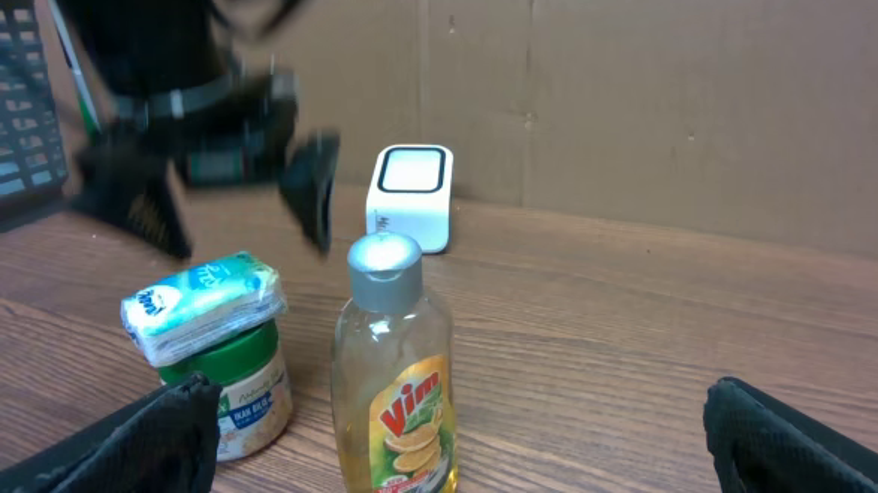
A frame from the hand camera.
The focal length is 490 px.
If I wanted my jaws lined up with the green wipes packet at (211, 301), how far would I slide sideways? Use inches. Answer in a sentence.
The off-center distance of the green wipes packet at (211, 301) from the gripper centerline is 5.5in left.
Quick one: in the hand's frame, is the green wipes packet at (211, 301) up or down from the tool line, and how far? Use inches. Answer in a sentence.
The gripper's vertical error to the green wipes packet at (211, 301), expressed in its own frame, is 2.9in down.
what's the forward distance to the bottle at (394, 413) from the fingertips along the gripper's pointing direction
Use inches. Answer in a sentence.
The approach-axis offset between the TCP and the bottle at (394, 413) is 3.7in.
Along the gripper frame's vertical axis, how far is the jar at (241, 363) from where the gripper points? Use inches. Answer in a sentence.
The up/down offset of the jar at (241, 363) from the tool axis, in the tool frame, is 4.4in down.
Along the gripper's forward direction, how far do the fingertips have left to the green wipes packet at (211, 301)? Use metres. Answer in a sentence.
The approach depth from the fingertips to the green wipes packet at (211, 301) is about 0.142m.
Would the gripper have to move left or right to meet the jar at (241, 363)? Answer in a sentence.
Relative to my fingers, the jar at (241, 363) is on my left.
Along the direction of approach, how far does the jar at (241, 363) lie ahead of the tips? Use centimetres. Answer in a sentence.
The forward distance from the fingertips along the gripper's axis to the jar at (241, 363) is 13.9cm.
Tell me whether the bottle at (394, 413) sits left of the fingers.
Yep
